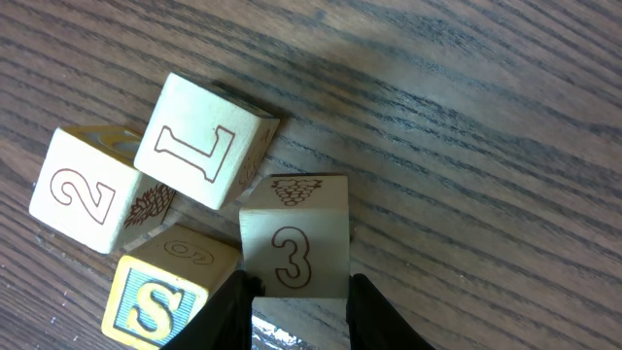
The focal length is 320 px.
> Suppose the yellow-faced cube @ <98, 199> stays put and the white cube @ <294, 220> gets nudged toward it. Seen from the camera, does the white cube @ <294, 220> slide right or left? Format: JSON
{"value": "left"}
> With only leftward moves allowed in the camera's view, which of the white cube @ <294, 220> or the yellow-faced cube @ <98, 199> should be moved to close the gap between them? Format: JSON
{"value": "the white cube"}
